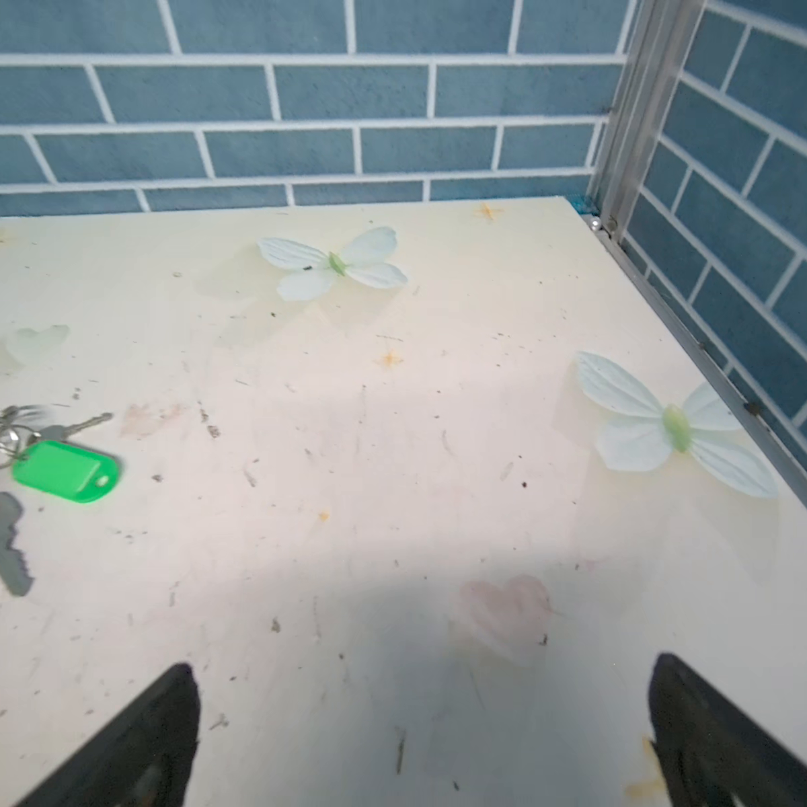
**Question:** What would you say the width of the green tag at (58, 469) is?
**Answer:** I'd put it at 2.3 centimeters.

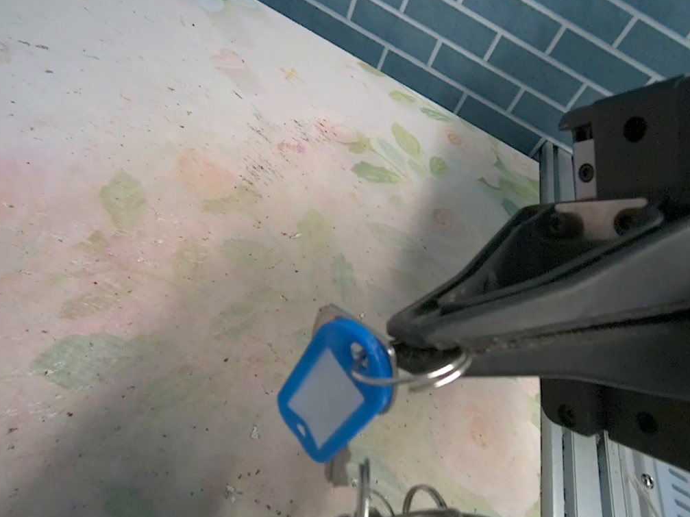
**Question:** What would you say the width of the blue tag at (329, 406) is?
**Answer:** I'd put it at 2.1 centimeters.

